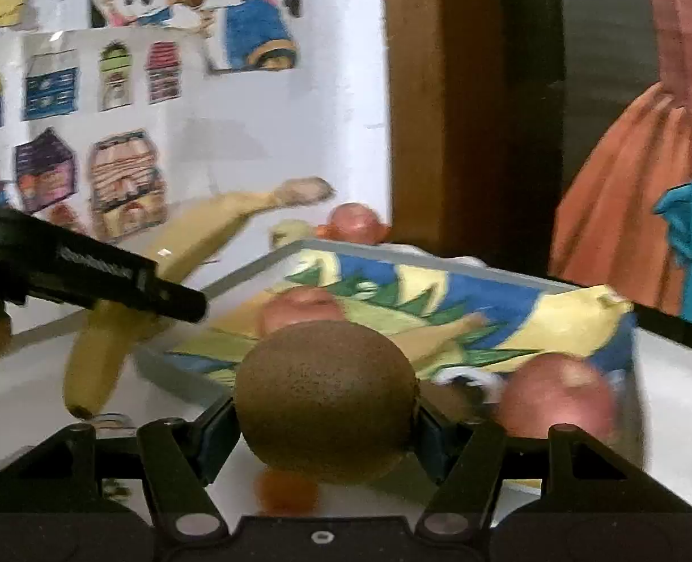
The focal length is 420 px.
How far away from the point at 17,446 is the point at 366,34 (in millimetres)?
582

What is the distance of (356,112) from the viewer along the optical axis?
1.788ft

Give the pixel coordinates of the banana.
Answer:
(171, 273)

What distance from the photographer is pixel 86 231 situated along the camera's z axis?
32.8 cm

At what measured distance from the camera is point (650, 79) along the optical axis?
0.437m

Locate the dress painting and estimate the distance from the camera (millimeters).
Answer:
(658, 165), 477 millimeters

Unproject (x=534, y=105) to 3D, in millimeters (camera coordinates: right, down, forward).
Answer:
(295, -275, 575)

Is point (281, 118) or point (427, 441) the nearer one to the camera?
point (427, 441)

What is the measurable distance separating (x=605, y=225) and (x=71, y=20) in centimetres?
72.8

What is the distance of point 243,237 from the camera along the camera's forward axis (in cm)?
48.3

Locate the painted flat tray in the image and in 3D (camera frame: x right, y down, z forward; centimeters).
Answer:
(517, 279), at (16.5, -0.3, 38.5)

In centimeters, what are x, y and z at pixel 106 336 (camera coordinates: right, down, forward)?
(-11.1, 2.5, 17.4)

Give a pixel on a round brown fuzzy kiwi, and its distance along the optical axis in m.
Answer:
(327, 392), 0.106 m

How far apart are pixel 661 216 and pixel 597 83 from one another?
21.7 centimetres

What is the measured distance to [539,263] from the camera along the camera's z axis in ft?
2.199

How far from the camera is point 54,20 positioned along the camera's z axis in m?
0.249

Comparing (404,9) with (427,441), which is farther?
(404,9)

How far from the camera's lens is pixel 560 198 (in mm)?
605

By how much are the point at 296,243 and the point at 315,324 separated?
1.197 feet

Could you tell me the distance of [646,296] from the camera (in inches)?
21.80
